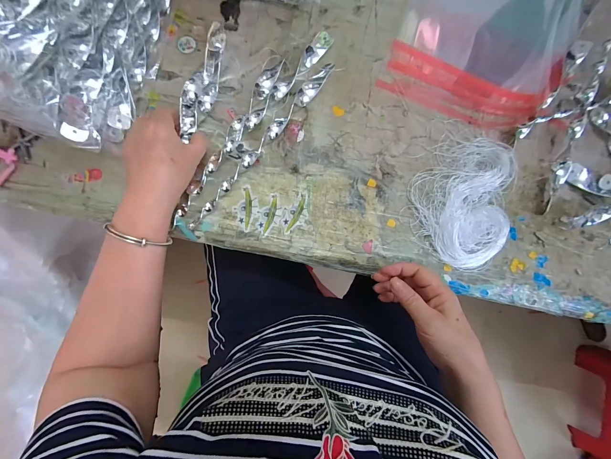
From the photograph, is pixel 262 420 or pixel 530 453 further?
pixel 530 453

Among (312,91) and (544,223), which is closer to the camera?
(312,91)

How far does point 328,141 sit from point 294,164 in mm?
58

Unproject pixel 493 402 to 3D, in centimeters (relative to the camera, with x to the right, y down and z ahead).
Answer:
(19.6, 18.0, 28.8)

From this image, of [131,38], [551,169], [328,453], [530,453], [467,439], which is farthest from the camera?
[530,453]

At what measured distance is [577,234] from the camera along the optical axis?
408 mm

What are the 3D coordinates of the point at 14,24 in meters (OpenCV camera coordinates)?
(-0.238, -0.167, 0.226)

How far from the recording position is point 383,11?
408mm

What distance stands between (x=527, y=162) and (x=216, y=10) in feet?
1.65

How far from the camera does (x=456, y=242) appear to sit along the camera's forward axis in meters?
0.38

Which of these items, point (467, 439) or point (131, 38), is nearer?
point (467, 439)

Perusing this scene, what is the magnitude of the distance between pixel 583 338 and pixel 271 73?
149.3cm

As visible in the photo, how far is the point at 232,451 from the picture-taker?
7.50 inches

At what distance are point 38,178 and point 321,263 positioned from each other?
390 mm

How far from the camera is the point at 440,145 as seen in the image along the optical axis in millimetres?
401

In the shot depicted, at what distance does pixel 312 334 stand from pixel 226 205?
20.7 cm

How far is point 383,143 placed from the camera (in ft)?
1.31

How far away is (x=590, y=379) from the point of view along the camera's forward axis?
1036 mm

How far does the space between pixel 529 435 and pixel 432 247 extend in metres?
1.22

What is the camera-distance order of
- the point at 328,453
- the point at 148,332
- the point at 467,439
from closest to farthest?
the point at 328,453 < the point at 467,439 < the point at 148,332

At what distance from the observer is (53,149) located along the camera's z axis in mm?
364

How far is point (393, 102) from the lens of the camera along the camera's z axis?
15.79 inches

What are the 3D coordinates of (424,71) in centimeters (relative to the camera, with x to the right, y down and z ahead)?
(17.7, -23.5, 41.2)
